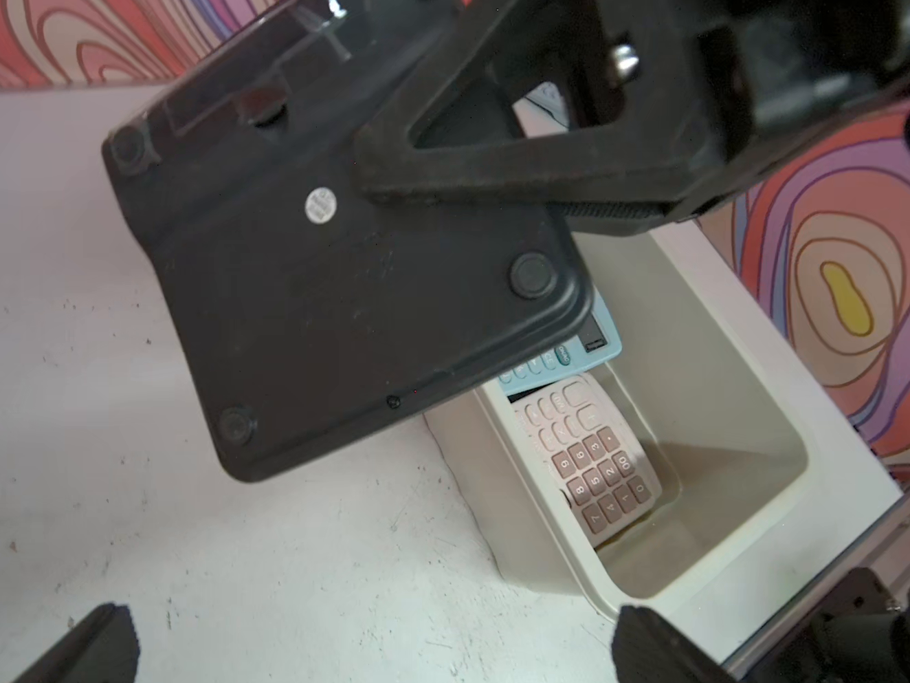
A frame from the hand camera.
Could you estimate how far the calculator at pixel column 594, row 347 is from the fingertips of the gripper?
A. 48 cm
B. 24 cm
C. 34 cm
C
